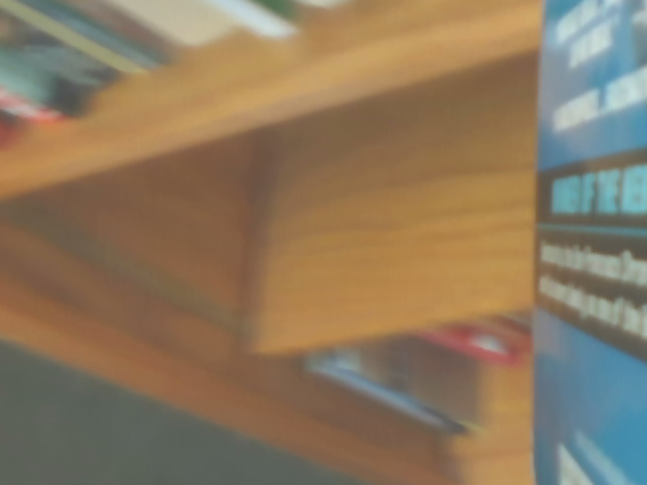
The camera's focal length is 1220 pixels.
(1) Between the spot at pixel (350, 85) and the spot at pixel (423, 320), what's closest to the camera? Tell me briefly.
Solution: The spot at pixel (350, 85) is closer.
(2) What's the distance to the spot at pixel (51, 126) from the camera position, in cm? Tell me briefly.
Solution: Close to 68.7 cm.
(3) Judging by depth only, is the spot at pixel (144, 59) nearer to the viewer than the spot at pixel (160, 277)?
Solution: yes
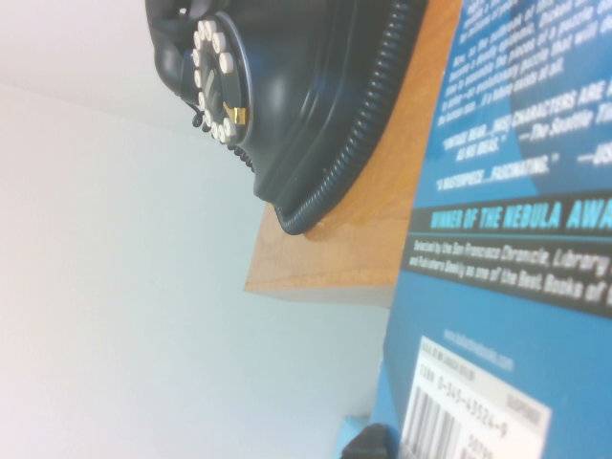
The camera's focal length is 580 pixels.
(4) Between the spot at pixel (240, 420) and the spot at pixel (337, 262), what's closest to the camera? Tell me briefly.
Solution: The spot at pixel (337, 262) is closer.
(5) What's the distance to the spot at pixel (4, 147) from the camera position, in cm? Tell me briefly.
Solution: Close to 155.7 cm.
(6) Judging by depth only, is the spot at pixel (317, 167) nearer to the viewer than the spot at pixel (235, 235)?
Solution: yes
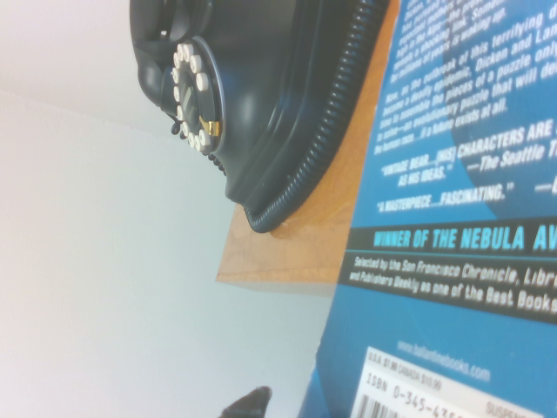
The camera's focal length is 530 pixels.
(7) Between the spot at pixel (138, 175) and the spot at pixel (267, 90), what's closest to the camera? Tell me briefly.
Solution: The spot at pixel (267, 90) is closer.
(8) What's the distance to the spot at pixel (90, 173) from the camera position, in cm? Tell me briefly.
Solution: Close to 163.2 cm.
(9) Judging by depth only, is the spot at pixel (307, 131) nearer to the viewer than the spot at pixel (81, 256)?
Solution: yes
